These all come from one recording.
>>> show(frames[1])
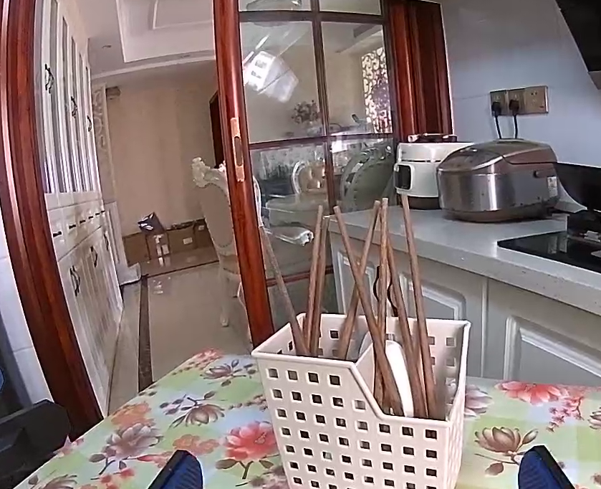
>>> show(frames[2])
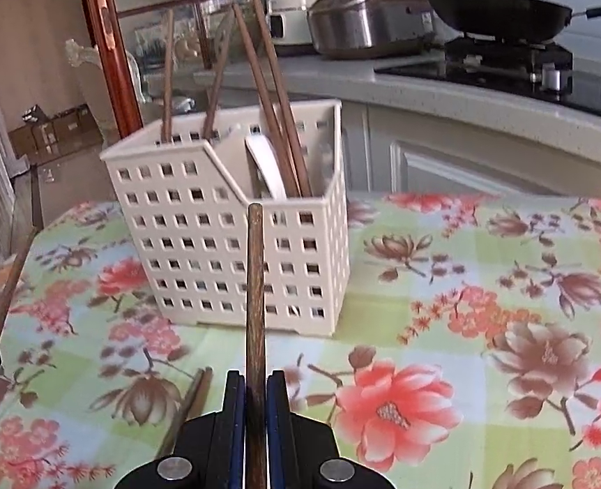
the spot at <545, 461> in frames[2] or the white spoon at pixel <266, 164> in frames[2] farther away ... The white spoon at pixel <266, 164> in frames[2]
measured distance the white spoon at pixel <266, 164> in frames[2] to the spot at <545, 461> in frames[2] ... 26 centimetres
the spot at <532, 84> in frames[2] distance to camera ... 62 centimetres
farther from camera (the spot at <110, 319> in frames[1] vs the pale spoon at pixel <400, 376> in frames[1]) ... The spot at <110, 319> in frames[1]
